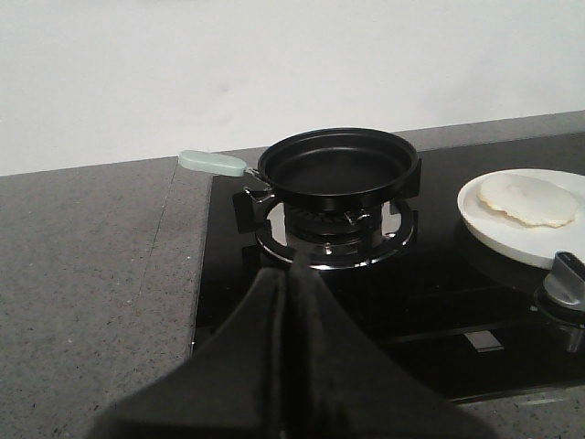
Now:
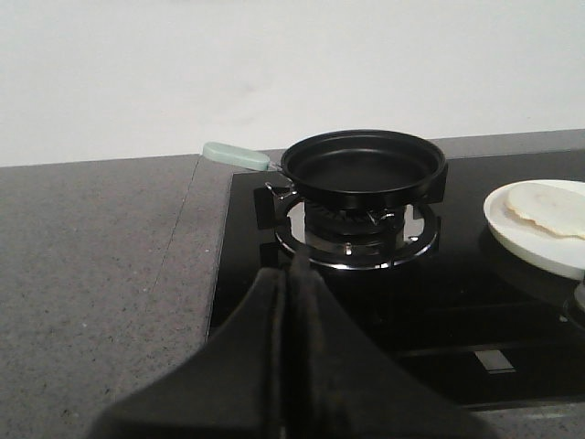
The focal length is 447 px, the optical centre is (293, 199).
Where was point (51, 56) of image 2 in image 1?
[20, 65]
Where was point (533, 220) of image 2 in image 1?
[505, 211]
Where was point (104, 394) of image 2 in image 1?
[93, 411]
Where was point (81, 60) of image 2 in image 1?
[51, 68]
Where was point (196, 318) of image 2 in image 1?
[181, 328]
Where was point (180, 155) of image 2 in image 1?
[158, 158]
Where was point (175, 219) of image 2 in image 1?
[155, 226]
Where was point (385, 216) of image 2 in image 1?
[361, 216]
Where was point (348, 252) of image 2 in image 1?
[328, 252]
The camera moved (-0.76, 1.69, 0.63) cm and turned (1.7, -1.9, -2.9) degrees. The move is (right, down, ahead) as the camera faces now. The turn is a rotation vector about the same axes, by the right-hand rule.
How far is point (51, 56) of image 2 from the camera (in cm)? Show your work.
Match in image 1: (20, 65)
Lens distortion: small
With the camera's turn undone = (20, 65) rotated by (-1.7, 1.9, 2.9) degrees = (49, 69)
Shift in y = 69 − 56 = 13 px
Pixels from centre = 69 − 199 = -130 px
Depth = (focal length × move down − pixels from centre × move ahead) / shift = (447 × 1.69 − (-130) × 0.63) / 13 = (755.43 − (-81.9)) / 13 = 837.33 / 13 = 64.4 cm
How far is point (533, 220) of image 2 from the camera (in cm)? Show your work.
Match in image 1: (505, 211)
Lens distortion: small
With the camera's turn undone = (505, 211) rotated by (-1.7, 1.9, 2.9) degrees = (523, 236)
Shift in y = 236 − 220 = 16 px
Pixels from centre = 236 − 199 = 37 px
Depth = (focal length × move down − pixels from centre × move ahead) / shift = (447 × 1.69 − 37 × 0.63) / 16 = (755.43 − 23.31) / 16 = 732.12 / 16 = 45.8 cm
